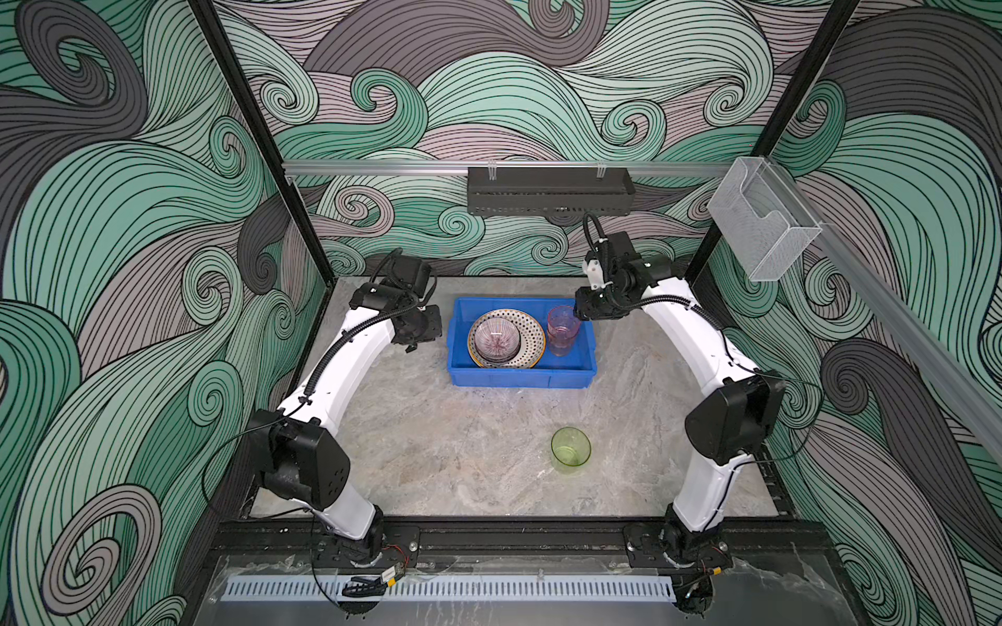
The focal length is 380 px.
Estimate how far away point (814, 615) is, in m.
0.692
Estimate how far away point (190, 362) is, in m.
0.710
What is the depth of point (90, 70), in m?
0.531
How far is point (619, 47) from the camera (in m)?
0.783
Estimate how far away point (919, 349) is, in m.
0.575
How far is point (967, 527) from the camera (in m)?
0.544
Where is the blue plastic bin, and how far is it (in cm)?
(464, 368), 100.5 cm
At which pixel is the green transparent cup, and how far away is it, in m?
(571, 447), 0.871 m
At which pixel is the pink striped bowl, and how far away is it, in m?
(497, 338), 0.987 m
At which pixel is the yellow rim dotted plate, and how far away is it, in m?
(532, 334), 1.037 m
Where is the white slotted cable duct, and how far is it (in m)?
(233, 588), 0.710 m
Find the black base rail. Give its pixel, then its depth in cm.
(237, 544), 76.3 cm
